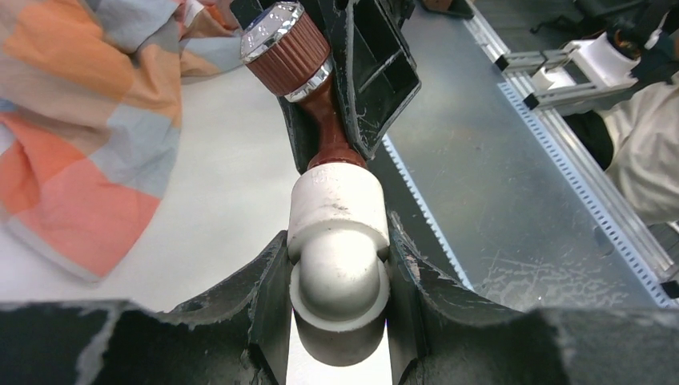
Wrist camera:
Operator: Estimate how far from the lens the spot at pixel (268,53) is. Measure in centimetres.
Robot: 14.8 centimetres
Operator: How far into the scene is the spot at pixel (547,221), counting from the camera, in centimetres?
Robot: 58.9 centimetres
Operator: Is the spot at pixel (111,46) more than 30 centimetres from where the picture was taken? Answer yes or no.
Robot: yes
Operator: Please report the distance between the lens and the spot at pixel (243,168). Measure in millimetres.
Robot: 454 millimetres
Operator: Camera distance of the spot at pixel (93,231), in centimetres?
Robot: 34.8 centimetres
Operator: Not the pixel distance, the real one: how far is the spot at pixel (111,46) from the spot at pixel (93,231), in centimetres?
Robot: 21.4 centimetres
